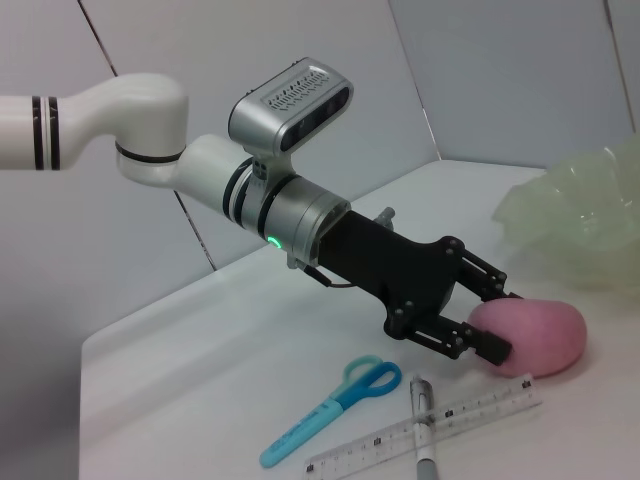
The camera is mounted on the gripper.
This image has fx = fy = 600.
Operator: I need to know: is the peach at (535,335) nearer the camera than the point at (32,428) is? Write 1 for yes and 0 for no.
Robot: 1
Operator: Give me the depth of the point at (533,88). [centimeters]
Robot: From where the picture was taken, the point at (533,88) is about 71 centimeters away.
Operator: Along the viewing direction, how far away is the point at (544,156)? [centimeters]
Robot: The point at (544,156) sits 75 centimeters from the camera.
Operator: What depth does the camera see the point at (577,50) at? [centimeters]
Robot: The camera sees the point at (577,50) at a depth of 62 centimeters.
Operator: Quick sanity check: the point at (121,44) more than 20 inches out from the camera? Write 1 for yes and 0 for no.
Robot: 1
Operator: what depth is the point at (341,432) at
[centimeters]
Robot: The estimated depth of the point at (341,432) from the camera is 43 centimeters.
